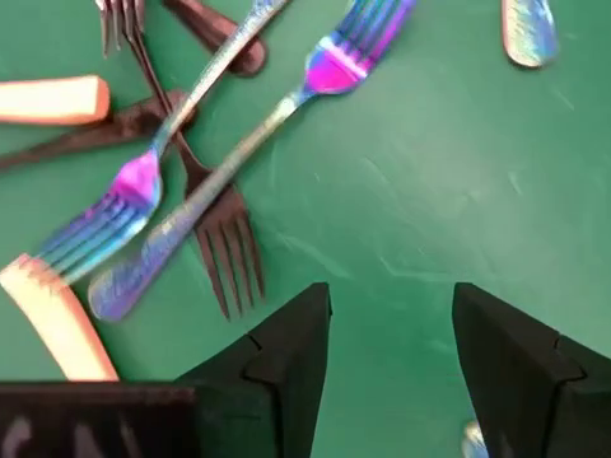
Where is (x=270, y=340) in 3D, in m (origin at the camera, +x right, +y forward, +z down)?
(-0.006, 0.071, 0.019)

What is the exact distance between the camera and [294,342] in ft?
0.228

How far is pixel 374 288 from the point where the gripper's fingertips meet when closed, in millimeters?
64

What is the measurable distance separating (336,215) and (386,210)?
0.021 metres

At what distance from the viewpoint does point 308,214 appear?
0.590ft

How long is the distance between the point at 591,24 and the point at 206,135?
0.565 ft

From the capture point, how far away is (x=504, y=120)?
6.42 inches

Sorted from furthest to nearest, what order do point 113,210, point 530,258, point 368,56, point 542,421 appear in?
point 113,210 > point 368,56 > point 530,258 > point 542,421

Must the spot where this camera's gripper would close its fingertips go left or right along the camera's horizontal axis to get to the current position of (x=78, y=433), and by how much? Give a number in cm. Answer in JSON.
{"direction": "left", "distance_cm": 4.2}

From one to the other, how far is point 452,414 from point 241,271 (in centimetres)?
10.6

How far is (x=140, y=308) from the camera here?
19.5 centimetres

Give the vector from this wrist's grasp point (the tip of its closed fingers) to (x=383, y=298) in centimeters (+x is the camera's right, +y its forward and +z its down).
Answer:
(1.0, 6.2, 1.0)

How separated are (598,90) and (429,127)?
0.230ft

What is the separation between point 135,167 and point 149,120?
23 millimetres

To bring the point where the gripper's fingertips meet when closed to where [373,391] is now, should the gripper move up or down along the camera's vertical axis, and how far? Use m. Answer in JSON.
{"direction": "down", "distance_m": 0.048}

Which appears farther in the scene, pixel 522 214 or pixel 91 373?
pixel 91 373

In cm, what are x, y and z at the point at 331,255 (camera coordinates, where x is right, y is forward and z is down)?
(1.2, 17.6, 1.1)

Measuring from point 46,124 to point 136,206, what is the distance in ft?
0.208

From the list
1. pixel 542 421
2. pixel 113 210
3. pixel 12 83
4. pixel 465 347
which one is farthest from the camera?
pixel 12 83

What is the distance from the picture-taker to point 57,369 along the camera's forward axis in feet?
0.662

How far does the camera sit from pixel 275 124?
0.185 m

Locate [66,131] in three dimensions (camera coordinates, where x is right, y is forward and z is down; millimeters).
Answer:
(-113, 208, -46)

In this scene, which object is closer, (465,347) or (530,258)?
(465,347)

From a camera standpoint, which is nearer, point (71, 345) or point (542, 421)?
point (542, 421)

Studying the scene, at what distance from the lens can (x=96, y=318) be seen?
0.200 metres

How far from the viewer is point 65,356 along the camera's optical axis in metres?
0.190

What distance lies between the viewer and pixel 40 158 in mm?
211
